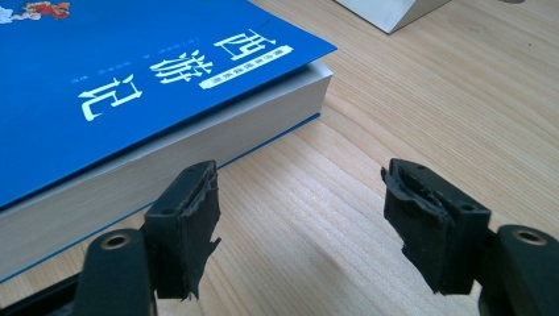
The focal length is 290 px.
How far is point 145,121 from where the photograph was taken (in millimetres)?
108

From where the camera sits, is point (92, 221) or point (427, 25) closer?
point (92, 221)

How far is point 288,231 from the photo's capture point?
5.19 inches

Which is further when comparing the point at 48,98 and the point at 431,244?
the point at 48,98

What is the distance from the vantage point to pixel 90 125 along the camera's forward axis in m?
0.108

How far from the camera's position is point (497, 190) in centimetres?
15.5

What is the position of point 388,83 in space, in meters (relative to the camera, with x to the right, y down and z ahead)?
(0.075, -0.051, 0.196)

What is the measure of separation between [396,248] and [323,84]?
0.282 feet

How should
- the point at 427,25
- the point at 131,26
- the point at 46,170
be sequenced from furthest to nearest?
the point at 427,25 > the point at 131,26 > the point at 46,170

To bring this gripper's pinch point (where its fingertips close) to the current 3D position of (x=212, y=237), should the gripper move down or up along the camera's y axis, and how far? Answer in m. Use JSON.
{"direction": "down", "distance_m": 0.029}

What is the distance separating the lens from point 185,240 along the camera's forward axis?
65mm

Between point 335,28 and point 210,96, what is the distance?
15.5 centimetres

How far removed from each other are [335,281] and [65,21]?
0.189m

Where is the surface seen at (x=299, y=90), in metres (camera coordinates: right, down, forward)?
(0.010, -0.032, 0.136)

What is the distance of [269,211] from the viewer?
136 millimetres

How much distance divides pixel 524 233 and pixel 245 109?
0.325 ft

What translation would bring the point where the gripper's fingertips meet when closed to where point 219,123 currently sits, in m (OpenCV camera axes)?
(-0.033, -0.021, 0.007)

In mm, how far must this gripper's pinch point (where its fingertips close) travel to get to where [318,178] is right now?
38

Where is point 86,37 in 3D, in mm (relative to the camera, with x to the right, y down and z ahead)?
(-99, -62, 146)

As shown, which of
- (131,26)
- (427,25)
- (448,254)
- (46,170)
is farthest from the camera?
(427,25)

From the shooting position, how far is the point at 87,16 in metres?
0.156

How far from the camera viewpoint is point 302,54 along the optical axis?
12.7 cm

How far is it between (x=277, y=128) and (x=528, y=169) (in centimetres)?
14.8

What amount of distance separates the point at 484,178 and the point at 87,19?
0.773ft

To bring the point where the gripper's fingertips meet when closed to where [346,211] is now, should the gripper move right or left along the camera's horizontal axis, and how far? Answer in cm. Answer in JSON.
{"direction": "right", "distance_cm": 2.4}

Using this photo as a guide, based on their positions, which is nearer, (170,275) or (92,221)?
(170,275)

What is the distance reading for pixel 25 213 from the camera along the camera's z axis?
94 millimetres
